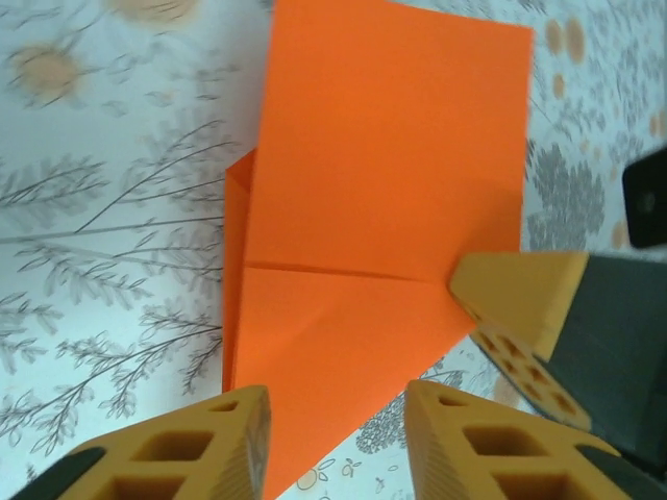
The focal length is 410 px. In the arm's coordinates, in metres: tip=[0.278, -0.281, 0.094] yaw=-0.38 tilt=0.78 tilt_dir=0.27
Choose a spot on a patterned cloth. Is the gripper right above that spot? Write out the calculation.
Patterned cloth: pixel (130, 98)
Going straight down, the gripper lands at: (246, 360)
Offset right in the image ≈ -0.026 m
Offset up in the image ≈ 0.090 m
Image right, in the arm's axes = (cos(yaw), sin(yaw)) = (cos(-0.38), sin(-0.38)) = (0.929, -0.371)
Image up, in the arm's axes = (-sin(yaw), cos(yaw)) = (0.371, 0.929)
Move = offset right × image right + offset up × image up = -0.026 × (0.929, -0.371) + 0.090 × (0.371, 0.929) = (0.009, 0.093) m
Goal = tip + move = (0.278, -0.281) + (0.009, 0.093) = (0.287, -0.188) m
Distance to move = √(0.009² + 0.093²) = 0.093 m
Lined up (within 0.02 m)? 0.093 ≥ 0.02, so no
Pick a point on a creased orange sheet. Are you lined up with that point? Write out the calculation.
Creased orange sheet: pixel (388, 161)
Going straight down, the gripper lands at: (246, 360)
Offset right in the image ≈ 0.042 m
Offset up in the image ≈ 0.064 m
Image right, in the arm's axes = (cos(yaw), sin(yaw)) = (cos(-0.38), sin(-0.38)) = (0.929, -0.371)
Image up, in the arm's axes = (-sin(yaw), cos(yaw)) = (0.371, 0.929)
Move = offset right × image right + offset up × image up = 0.042 × (0.929, -0.371) + 0.064 × (0.371, 0.929) = (0.063, 0.044) m
Goal = tip + move = (0.278, -0.281) + (0.063, 0.044) = (0.341, -0.237) m
Distance to move = √(0.063² + 0.044²) = 0.077 m
Lined up (within 0.02 m)? 0.077 ≥ 0.02, so no
